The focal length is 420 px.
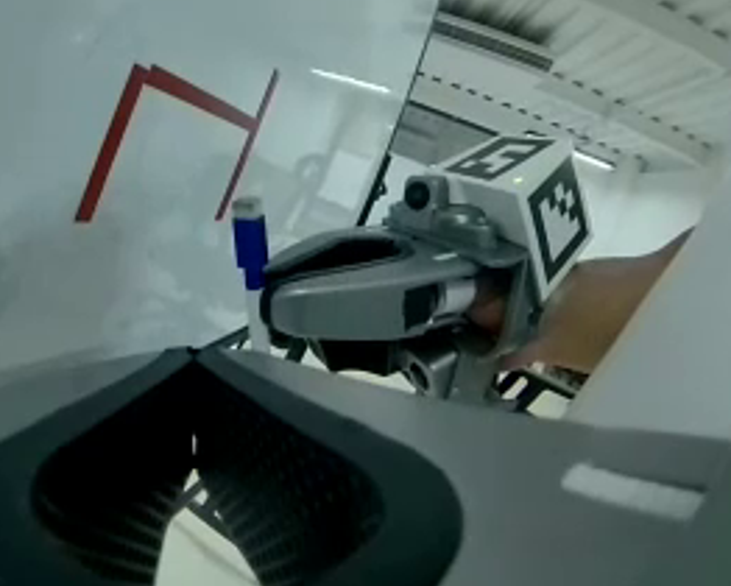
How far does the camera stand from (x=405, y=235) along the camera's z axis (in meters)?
0.27

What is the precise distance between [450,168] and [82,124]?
22.0 centimetres

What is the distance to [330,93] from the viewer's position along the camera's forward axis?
40.8 cm

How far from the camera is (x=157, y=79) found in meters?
0.16

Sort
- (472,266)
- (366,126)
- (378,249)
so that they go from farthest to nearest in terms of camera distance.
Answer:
(366,126) > (378,249) > (472,266)

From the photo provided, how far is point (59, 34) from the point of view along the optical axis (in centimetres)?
10.1

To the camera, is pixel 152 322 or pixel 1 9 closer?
pixel 1 9

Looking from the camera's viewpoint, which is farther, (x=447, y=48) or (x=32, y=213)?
(x=447, y=48)

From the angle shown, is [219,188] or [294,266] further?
[219,188]

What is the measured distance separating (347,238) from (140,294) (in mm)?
136

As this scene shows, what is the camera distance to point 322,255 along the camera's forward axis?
246 mm

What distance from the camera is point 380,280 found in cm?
20.6

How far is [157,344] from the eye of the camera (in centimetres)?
30.9

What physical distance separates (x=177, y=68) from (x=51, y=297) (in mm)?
134

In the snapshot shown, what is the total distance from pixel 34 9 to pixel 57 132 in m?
0.05

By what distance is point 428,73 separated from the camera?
14.198 feet

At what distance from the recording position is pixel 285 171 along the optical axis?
387 millimetres

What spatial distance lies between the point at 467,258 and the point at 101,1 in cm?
20.8

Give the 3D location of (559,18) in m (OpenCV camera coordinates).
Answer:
(1.568, -1.821, 2.764)

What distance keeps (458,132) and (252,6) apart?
17.701 ft

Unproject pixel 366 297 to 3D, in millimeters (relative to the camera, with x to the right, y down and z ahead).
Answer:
(1, 2, 202)

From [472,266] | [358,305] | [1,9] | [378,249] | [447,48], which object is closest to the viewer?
[1,9]

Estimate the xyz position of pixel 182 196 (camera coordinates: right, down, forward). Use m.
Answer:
(-0.110, -0.056, 0.239)
